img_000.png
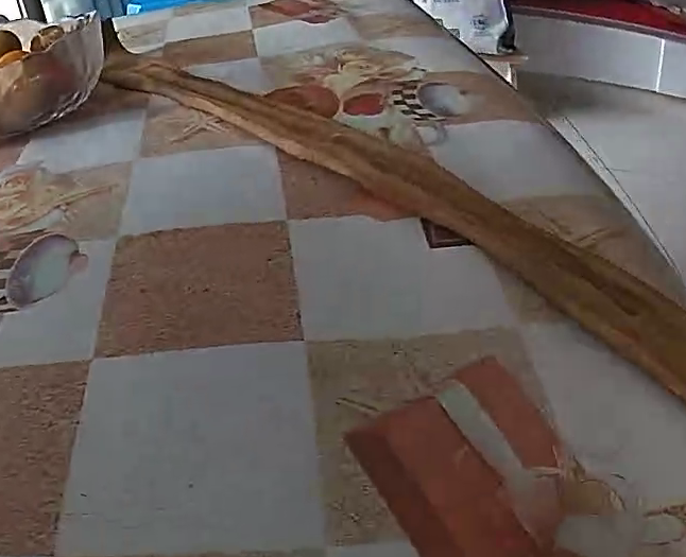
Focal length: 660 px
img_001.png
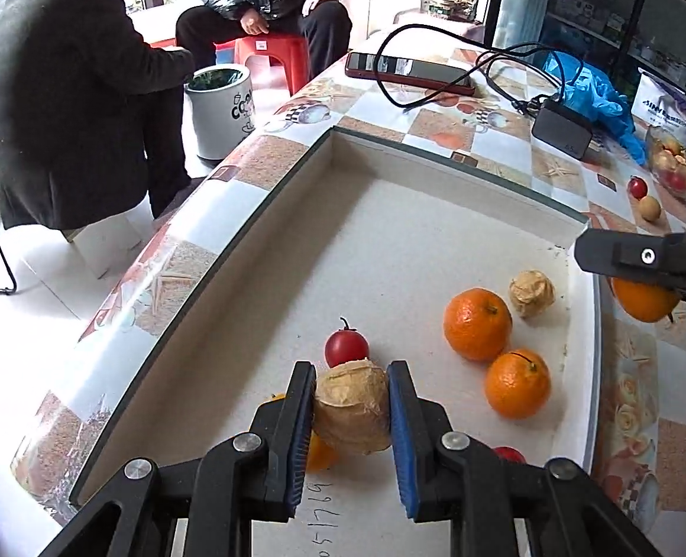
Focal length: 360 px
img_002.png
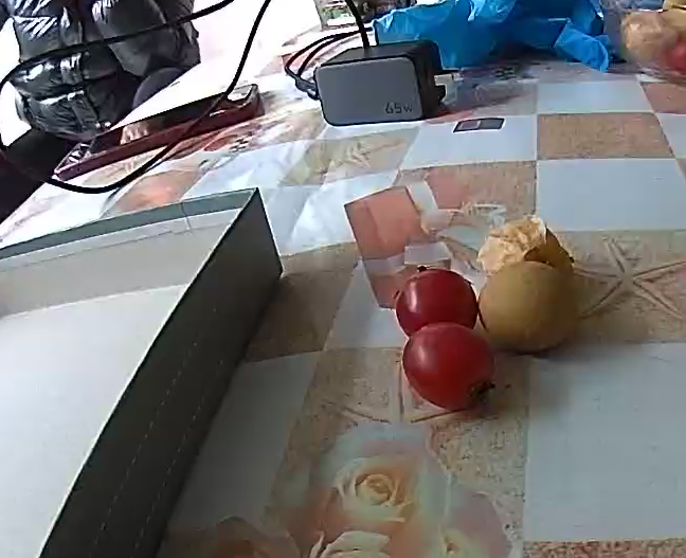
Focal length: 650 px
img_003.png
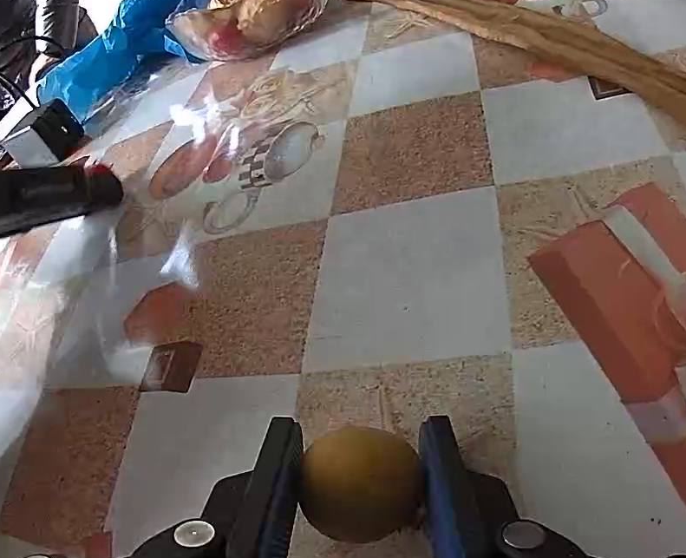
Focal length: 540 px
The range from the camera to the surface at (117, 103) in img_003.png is 41.0 cm.
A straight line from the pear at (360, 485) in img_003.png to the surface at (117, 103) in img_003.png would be 41.4 cm long.
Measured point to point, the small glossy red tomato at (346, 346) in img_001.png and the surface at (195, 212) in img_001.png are 15.2 cm apart.
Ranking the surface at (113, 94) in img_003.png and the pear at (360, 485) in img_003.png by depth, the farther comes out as the surface at (113, 94) in img_003.png.
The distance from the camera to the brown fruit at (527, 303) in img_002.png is 16.9 cm.
